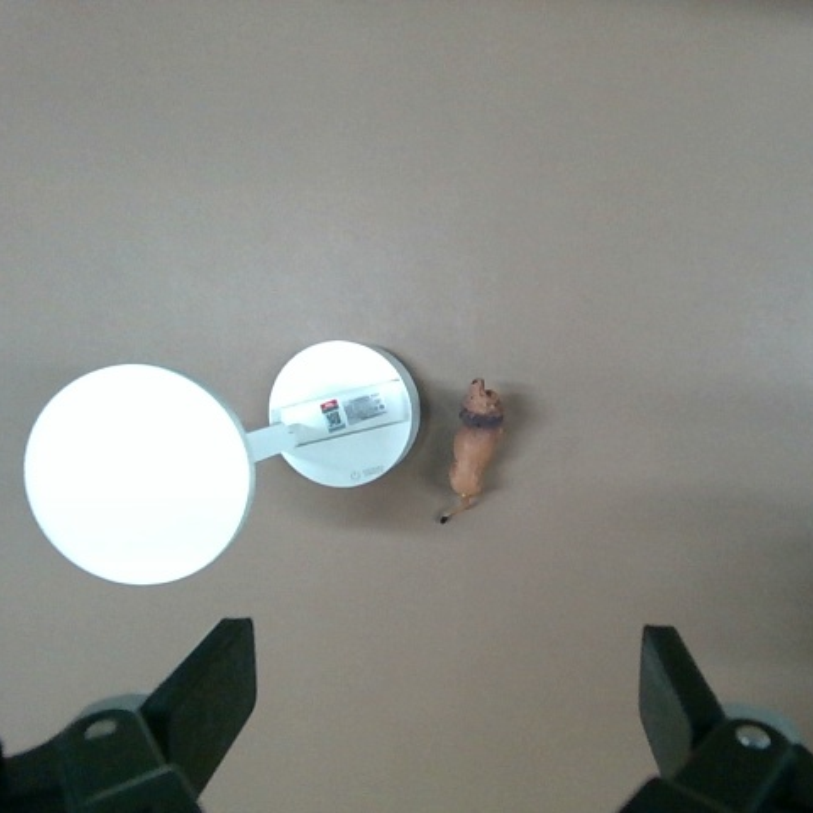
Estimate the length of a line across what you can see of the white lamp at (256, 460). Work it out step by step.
Actual span: about 25.6 cm
Edges: (26, 486), (409, 444)
Apparent span = sqrt((409 - 26)^2 + (486 - 444)^2) = 385 px
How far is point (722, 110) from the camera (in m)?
0.51
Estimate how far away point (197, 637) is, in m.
0.59
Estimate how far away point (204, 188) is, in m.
0.55
